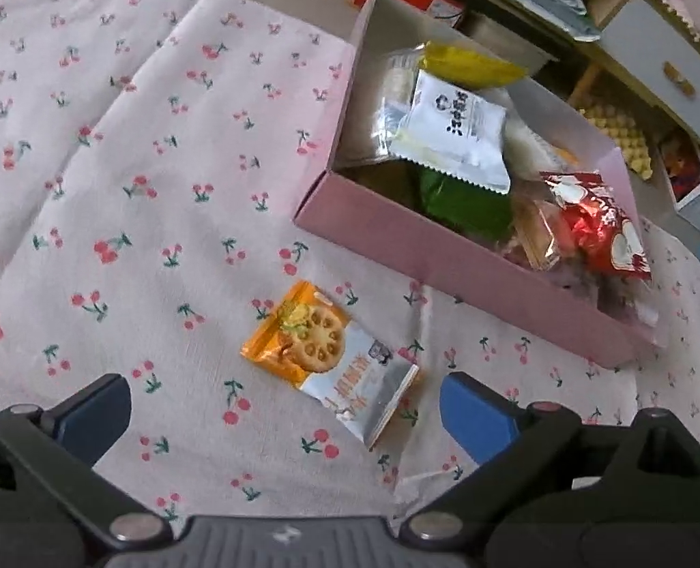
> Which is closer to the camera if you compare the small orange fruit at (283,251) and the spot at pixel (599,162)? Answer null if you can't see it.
null
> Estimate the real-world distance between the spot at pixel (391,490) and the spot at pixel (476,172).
6.2 inches
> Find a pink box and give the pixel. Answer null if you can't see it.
(460,262)
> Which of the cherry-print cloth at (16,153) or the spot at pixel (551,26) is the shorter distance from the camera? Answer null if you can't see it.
The cherry-print cloth at (16,153)
